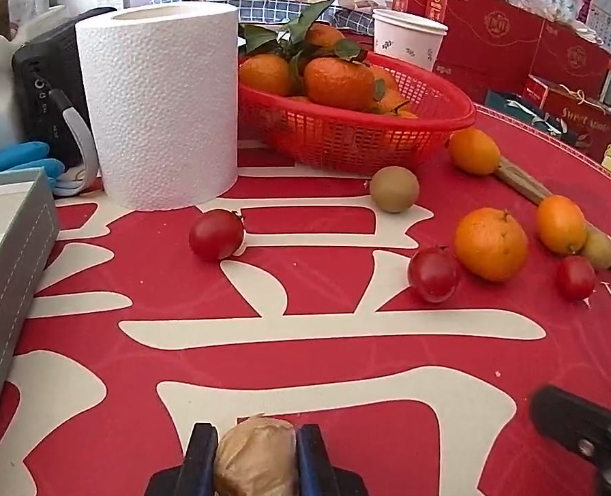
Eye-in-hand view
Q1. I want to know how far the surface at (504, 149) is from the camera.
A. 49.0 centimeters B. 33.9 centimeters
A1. B. 33.9 centimeters

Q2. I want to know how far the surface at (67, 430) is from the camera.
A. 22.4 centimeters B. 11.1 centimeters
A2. B. 11.1 centimeters

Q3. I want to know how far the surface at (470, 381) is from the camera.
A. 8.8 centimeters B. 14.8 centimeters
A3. B. 14.8 centimeters

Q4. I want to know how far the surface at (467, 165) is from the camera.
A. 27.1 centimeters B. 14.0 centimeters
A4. A. 27.1 centimeters

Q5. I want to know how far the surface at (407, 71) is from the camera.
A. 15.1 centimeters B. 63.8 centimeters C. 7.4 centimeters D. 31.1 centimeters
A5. D. 31.1 centimeters

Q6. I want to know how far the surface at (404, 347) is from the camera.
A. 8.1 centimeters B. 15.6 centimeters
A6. B. 15.6 centimeters

